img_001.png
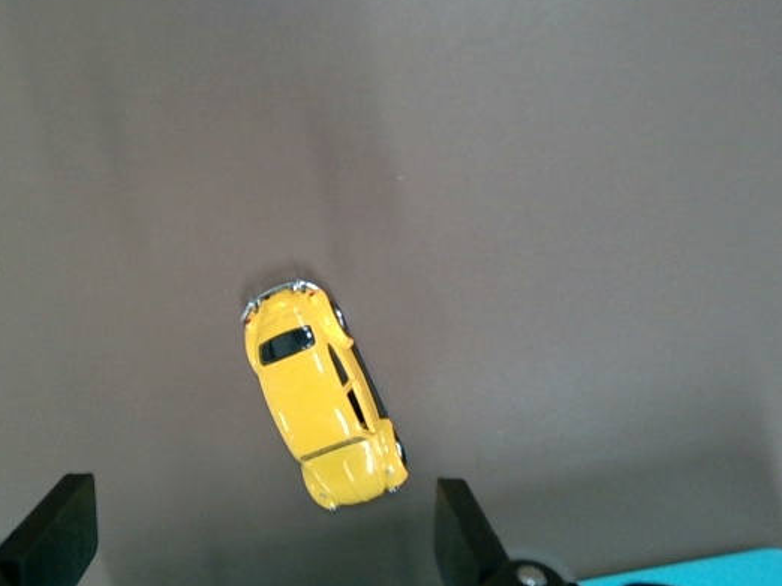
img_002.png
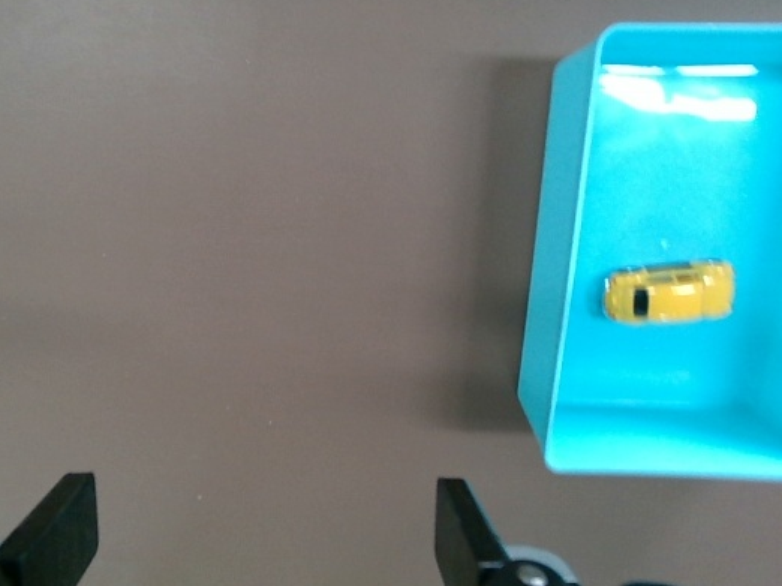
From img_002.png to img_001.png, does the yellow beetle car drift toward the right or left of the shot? left
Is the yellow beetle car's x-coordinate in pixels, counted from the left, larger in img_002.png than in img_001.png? yes
